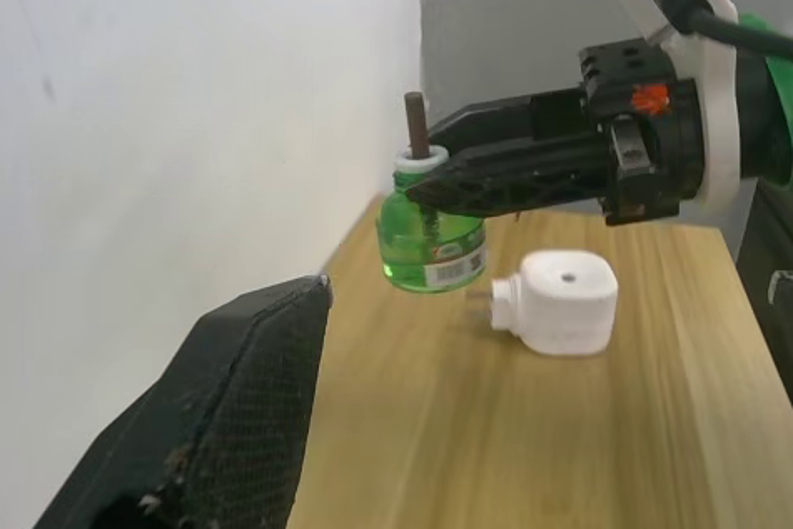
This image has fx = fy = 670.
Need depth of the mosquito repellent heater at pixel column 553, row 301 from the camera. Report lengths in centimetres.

37.2 cm.

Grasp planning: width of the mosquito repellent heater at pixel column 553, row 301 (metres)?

0.073 m.

